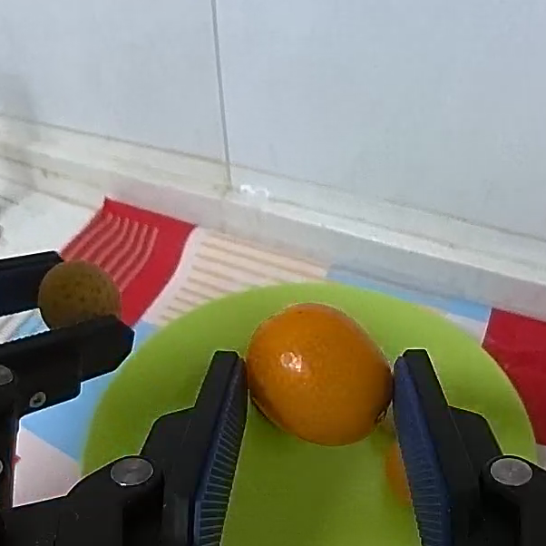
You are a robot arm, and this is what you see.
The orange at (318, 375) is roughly 35 millimetres across.
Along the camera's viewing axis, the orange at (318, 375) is 114 millimetres out.
